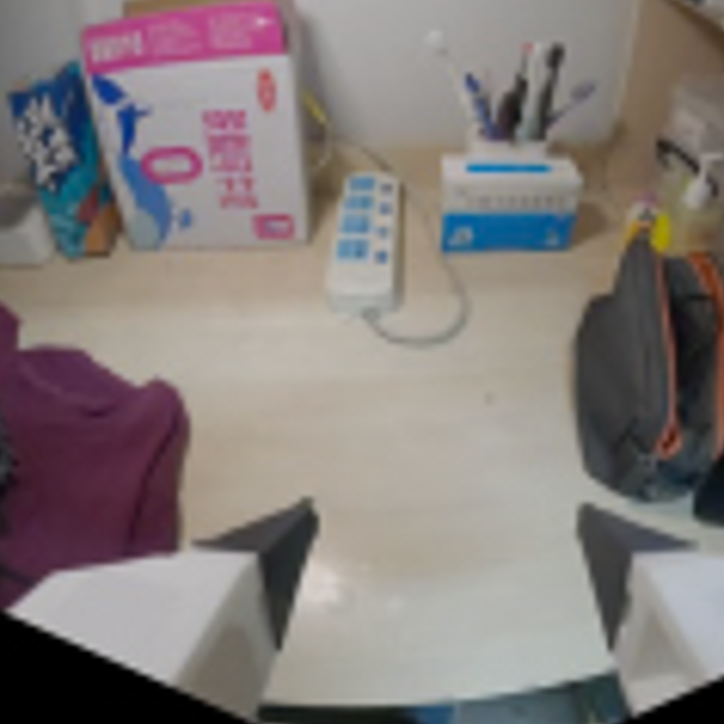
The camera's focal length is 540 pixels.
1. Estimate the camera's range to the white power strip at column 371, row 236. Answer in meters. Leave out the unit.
0.550
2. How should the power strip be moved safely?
Hold it by its casing and avoid pulling on the cord.
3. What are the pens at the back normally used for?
They are used for writing or drawing.
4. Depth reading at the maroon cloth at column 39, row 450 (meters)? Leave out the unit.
0.427
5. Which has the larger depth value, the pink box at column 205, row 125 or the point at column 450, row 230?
point at column 450, row 230
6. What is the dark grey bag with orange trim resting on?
The pale desk
